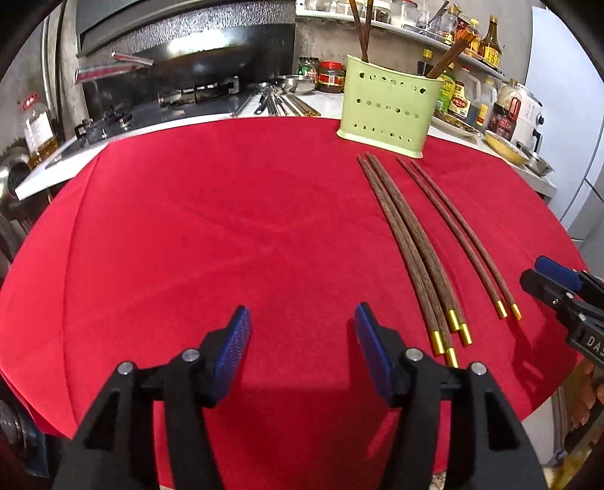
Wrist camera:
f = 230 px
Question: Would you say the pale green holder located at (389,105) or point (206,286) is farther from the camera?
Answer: the pale green holder located at (389,105)

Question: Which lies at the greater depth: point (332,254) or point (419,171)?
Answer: point (419,171)

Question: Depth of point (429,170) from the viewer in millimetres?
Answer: 284 millimetres

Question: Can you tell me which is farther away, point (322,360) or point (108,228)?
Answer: point (108,228)

